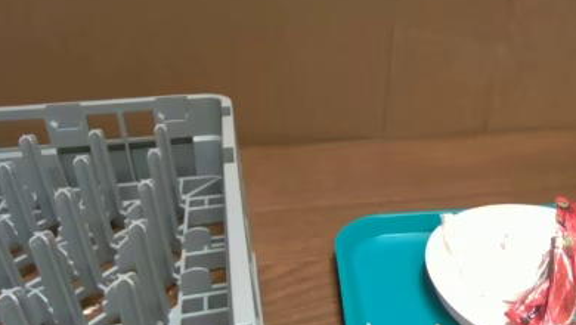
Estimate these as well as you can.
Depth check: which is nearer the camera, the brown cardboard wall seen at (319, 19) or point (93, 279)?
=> Point (93, 279)
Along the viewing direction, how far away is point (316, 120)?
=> 61.4 cm
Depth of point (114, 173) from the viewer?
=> 46.9 cm
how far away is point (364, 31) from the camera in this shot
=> 56.8 cm
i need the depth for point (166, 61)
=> 57.5 cm
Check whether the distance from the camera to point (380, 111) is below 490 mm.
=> Nope
